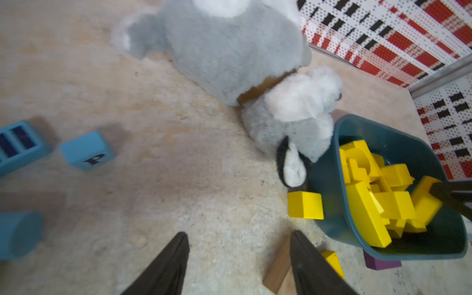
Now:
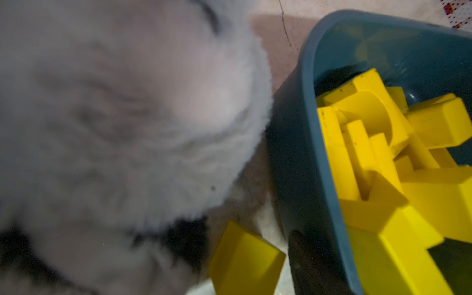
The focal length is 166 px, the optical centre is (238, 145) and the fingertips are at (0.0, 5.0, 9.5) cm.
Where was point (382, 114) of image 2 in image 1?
[366, 161]
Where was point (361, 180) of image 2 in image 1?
[353, 184]
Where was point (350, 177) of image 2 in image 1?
[348, 179]
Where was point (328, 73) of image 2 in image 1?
[345, 138]
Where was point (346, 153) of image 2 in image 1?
[347, 170]
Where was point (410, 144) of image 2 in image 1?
[379, 179]
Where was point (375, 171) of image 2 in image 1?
[360, 182]
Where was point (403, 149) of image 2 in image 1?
[375, 180]
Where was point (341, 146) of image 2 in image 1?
[345, 166]
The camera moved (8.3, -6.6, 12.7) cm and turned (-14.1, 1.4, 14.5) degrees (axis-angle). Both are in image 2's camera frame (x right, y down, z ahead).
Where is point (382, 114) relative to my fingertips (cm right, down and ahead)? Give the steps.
Match in image 1: (366, 161)
Lens distortion: small, but non-square pixels can throw off triangulation
Depth: about 11.6 cm
Right of the camera: about 10.1 cm
Down from the camera: about -2.0 cm
From the fingertips = (right, down, depth) - fingertips = (10.1, -2.0, 11.6) - (0.0, 5.0, 9.5) = (10.1, -7.0, 2.1) cm
If I closed now, would that point be between the fingertips? no
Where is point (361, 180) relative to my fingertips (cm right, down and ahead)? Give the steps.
Match in image 1: (353, 184)
Lens distortion: small, but non-square pixels can throw off triangulation
Depth: about 9.8 cm
Right of the camera: about 7.3 cm
Down from the camera: about 1.9 cm
From the fingertips = (right, down, depth) - fingertips = (7.3, 1.9, 9.8) - (0.0, 5.0, 9.5) = (7.3, -3.1, 0.3) cm
If I closed now, would that point be between the fingertips? no
